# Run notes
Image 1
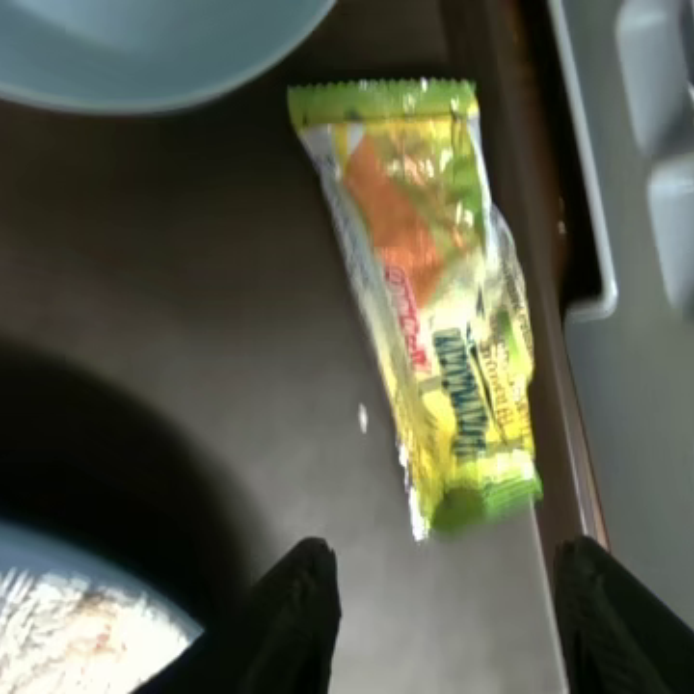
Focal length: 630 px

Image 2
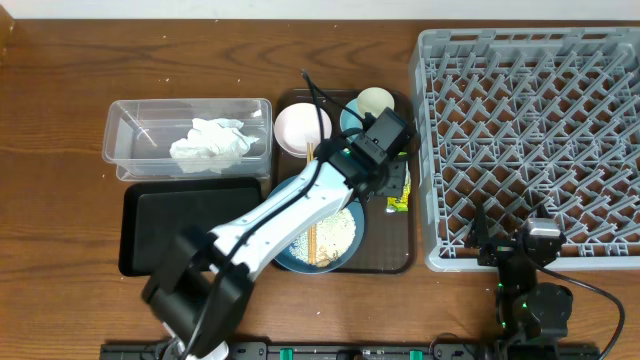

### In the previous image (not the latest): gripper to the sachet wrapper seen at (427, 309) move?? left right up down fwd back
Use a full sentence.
Your fingertips get to the sachet wrapper seen at (427, 309) if you move the hand 3 mm to the left, 0 mm up and 102 mm forward.

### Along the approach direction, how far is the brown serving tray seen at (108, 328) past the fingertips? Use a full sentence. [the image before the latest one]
The gripper's remaining advance to be level with the brown serving tray seen at (108, 328) is 89 mm.

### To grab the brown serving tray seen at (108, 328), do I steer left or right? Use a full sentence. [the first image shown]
Horizontally, the brown serving tray seen at (108, 328) is offset from the gripper to the left.

